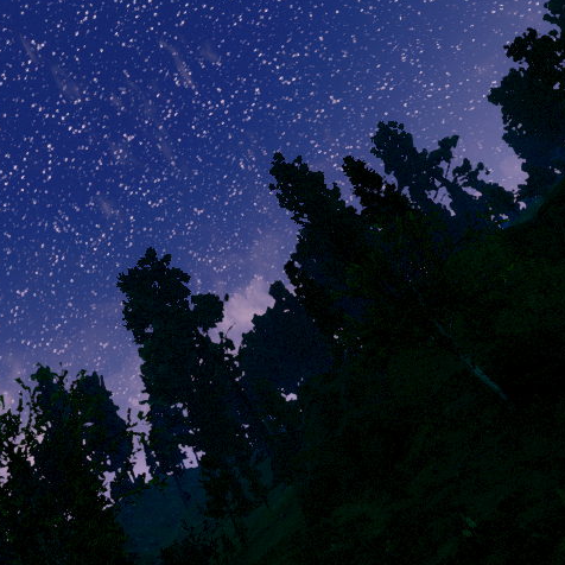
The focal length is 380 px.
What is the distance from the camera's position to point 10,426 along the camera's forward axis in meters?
19.6

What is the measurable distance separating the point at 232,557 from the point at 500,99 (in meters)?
101

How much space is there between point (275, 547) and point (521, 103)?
90121 millimetres

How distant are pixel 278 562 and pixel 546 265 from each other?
2844 cm

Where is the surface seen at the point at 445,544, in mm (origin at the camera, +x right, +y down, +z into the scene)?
(4882, 7949, 11434)

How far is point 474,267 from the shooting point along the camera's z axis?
3321 centimetres

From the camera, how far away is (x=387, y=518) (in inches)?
700

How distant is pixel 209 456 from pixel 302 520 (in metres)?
17.2

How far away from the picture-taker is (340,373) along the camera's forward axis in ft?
160

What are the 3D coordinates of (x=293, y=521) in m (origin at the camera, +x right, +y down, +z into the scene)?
(1.02, 23.74, 36.16)

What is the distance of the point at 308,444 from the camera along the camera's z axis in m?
42.2

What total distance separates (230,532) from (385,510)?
5982cm

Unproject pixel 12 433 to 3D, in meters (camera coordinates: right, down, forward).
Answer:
(-14.43, 8.10, 18.48)

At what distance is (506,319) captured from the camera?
28301 millimetres

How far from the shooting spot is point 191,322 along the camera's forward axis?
7682 cm

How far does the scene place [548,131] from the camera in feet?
271

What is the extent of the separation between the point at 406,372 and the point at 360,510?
49.6 ft

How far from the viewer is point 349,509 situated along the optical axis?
2599 centimetres
